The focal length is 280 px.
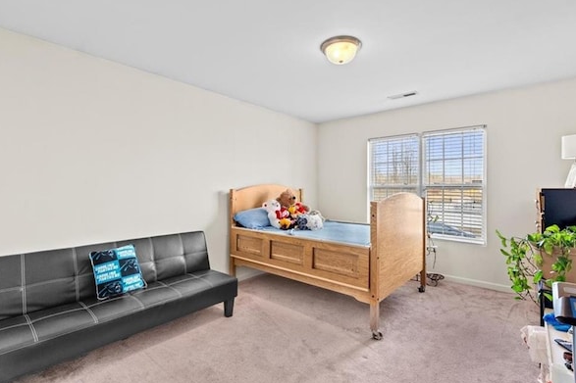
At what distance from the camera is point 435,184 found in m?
3.76

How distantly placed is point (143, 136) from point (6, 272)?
147 cm

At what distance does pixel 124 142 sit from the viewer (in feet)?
8.73

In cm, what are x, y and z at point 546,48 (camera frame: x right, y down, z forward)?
(207, -115, 228)

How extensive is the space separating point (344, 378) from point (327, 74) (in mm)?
2572

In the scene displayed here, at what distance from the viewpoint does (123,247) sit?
8.00 feet

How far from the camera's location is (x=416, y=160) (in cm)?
390

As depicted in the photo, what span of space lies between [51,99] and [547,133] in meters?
4.63

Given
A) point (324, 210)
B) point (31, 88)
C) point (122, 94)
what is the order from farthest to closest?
point (324, 210) → point (122, 94) → point (31, 88)

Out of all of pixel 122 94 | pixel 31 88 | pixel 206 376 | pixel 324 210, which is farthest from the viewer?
pixel 324 210

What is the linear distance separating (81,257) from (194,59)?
6.21 feet

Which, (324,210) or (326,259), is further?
(324,210)

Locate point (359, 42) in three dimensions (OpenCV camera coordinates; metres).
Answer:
(0.55, -1.14, 2.19)

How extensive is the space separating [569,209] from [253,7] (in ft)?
7.76

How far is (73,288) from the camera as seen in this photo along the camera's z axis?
7.11 feet

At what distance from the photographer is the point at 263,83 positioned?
3.09m

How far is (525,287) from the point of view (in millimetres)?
1446

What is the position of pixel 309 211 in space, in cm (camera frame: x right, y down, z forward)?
(29, 26, 376)

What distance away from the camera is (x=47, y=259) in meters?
2.12

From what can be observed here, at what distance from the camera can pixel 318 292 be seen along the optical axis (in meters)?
3.30

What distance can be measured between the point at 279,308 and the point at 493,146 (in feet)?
10.00

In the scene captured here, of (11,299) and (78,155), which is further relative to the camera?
(78,155)

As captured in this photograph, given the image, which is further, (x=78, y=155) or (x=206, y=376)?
(x=78, y=155)
